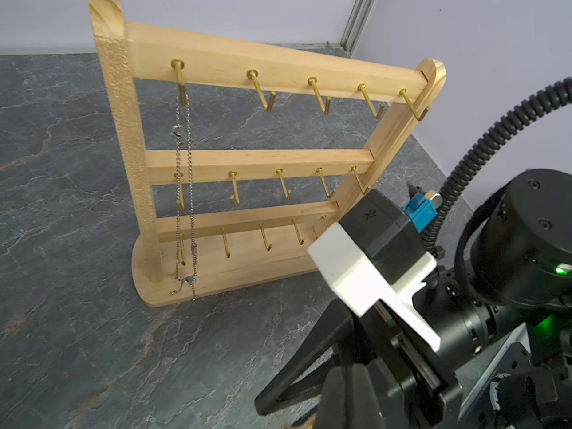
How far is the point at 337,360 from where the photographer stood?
171 mm

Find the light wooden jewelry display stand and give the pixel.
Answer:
(260, 165)

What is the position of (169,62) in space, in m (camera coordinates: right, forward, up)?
(-0.060, 0.175, 0.077)

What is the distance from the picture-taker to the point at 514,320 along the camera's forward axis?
0.173 meters

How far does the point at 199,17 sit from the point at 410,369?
65.8 centimetres

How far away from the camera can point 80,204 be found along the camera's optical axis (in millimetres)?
404

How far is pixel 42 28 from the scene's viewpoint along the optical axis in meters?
0.517

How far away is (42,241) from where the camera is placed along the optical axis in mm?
374

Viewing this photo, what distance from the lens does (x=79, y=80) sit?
1.644 ft

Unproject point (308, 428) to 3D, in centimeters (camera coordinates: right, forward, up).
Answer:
(1.3, 15.8, -10.6)

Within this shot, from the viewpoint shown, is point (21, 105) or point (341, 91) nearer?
point (341, 91)

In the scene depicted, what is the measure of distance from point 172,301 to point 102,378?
84 mm

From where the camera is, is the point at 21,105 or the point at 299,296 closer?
the point at 299,296

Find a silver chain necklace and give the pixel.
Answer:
(191, 176)

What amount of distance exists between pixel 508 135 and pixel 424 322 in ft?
0.329

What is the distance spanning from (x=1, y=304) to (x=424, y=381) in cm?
38.7

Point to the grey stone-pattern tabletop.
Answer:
(25, 321)

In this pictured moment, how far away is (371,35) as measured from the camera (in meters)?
0.757

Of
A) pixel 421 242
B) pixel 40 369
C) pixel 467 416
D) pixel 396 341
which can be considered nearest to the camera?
pixel 421 242

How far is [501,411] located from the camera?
1.156ft
